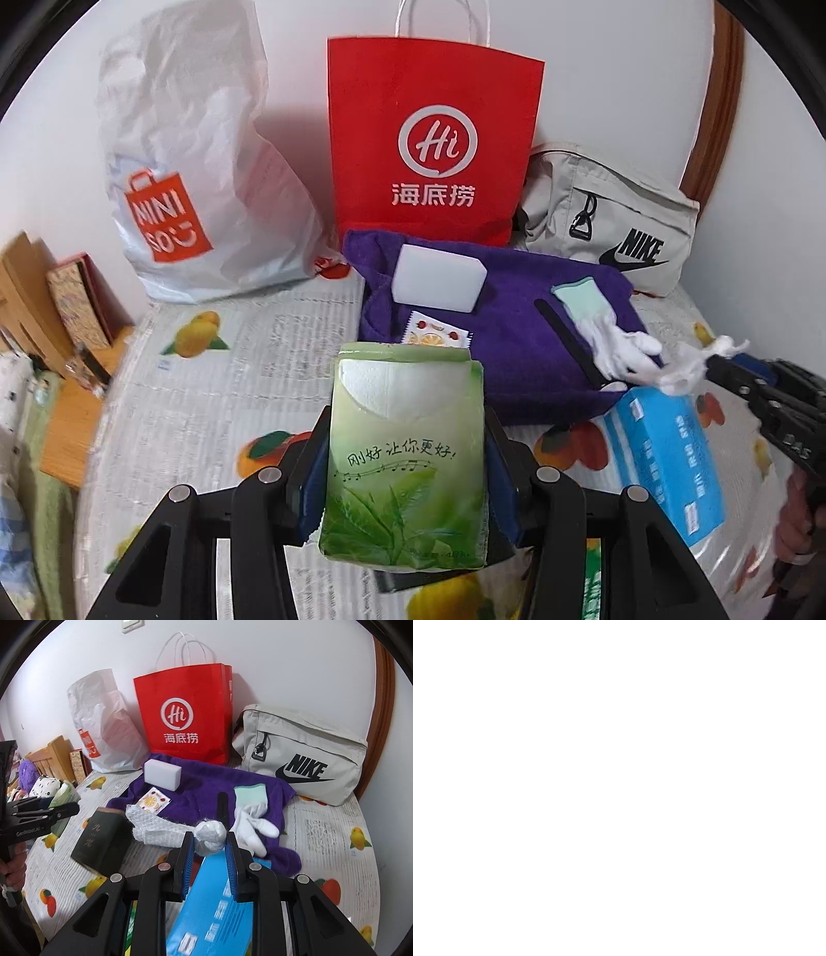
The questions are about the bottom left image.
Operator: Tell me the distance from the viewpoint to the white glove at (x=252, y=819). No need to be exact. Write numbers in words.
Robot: Twenty-five centimetres.
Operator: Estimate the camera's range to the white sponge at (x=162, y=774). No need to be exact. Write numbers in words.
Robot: Thirty-three centimetres.
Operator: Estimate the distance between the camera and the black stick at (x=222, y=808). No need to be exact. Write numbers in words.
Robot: Thirty-two centimetres.
